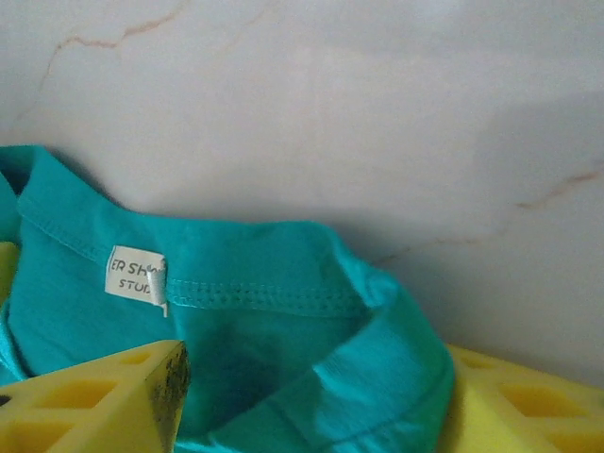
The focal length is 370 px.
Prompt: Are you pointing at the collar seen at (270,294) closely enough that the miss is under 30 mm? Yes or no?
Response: yes

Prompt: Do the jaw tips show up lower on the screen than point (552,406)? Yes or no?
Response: no

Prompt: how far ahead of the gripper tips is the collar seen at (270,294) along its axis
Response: 0.8 cm

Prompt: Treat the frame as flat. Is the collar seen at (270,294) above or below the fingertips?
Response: above

